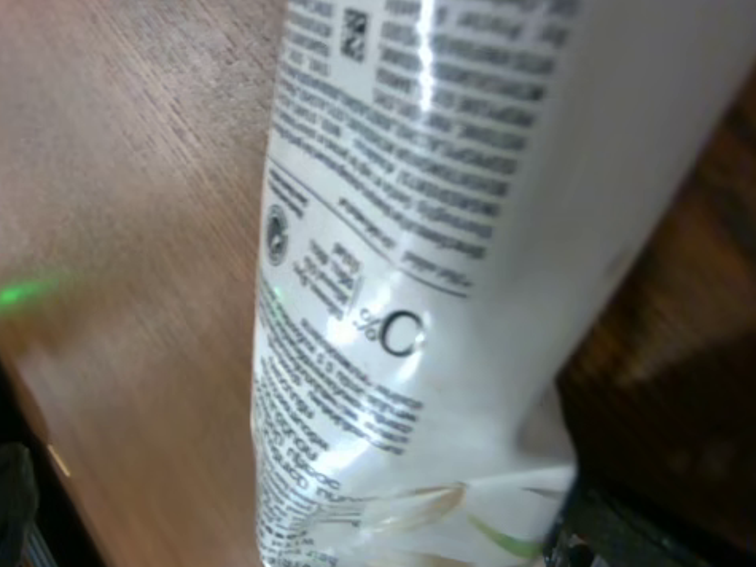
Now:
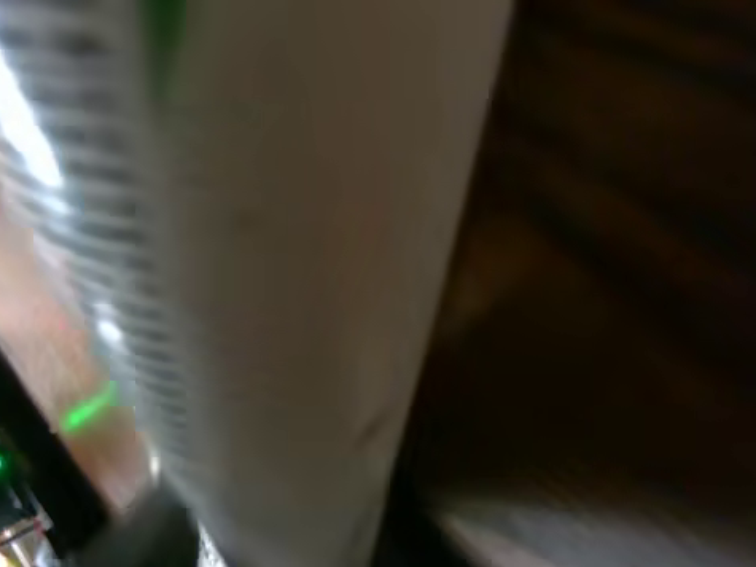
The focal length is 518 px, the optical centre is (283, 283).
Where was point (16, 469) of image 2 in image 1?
out of view
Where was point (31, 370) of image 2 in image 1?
out of view
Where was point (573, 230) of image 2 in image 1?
[745, 227]
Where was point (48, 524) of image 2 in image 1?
out of view
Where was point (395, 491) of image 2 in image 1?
on the gripper
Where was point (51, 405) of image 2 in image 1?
out of view
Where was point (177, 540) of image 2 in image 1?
on the gripper
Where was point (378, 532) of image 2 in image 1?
on the gripper
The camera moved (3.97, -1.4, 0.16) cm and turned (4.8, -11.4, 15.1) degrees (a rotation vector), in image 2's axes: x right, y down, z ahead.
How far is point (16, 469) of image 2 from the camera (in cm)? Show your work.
In image 1: out of view, so can't triangulate
Estimated depth: about 35.2 cm
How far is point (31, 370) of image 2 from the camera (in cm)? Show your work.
In image 1: out of view, so can't triangulate
Estimated depth: about 32.4 cm
